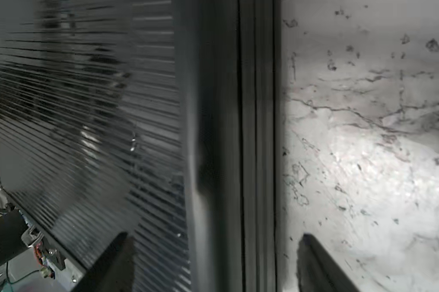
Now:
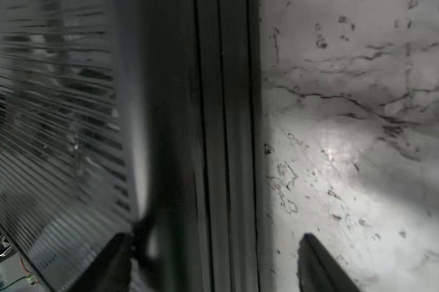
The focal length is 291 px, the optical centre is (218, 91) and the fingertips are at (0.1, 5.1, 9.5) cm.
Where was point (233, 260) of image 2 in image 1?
[259, 245]
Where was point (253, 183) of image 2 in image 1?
[274, 180]
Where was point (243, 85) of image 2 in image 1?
[269, 99]
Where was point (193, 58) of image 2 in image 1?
[237, 82]
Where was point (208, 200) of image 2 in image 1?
[243, 194]
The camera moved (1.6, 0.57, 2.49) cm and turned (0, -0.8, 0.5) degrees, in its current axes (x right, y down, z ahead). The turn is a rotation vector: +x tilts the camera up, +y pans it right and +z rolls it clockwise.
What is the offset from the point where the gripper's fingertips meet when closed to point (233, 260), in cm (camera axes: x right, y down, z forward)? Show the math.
In image 1: (259, 245)
Lens distortion: small
Without the rotation = (259, 245) rotated by (0, 0.8, -0.5) degrees = (264, 245)
Disparity in x = 264 - 233 = 31 px
Pixels from centre = 264 - 218 = 46 px
Depth = (focal length * move right - pixels from centre * move ahead) / disparity = (291 * 1.6 - 46 * 2.49) / 31 = (465.6 - 114.54) / 31 = 351.06 / 31 = 11.3 cm
Right of the camera: about 0.6 cm
Down from the camera: about 6.1 cm
From the fingertips = (right, down, depth) - fingertips = (0.6, 6.1, 11.3) - (0.1, 5.1, 9.5) = (0.5, 1.0, 1.8) cm
Between the fingers? maybe
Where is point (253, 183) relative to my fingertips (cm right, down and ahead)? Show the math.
In image 1: (274, 180)
Lens distortion: small
Without the rotation = (274, 180) rotated by (0, 0.8, -0.5) degrees = (279, 180)
Disparity in x = 279 - 253 = 26 px
Pixels from centre = 279 - 218 = 61 px
Depth = (focal length * move right - pixels from centre * move ahead) / disparity = (291 * 1.6 - 61 * 2.49) / 26 = (465.6 - 151.89) / 26 = 313.71 / 26 = 12.1 cm
Right of the camera: about 1.5 cm
Down from the camera: about 3.6 cm
From the fingertips = (right, down, depth) - fingertips = (1.5, 3.6, 12.1) - (0.1, 5.1, 9.5) = (1.4, -1.5, 2.6) cm
Between the fingers? no
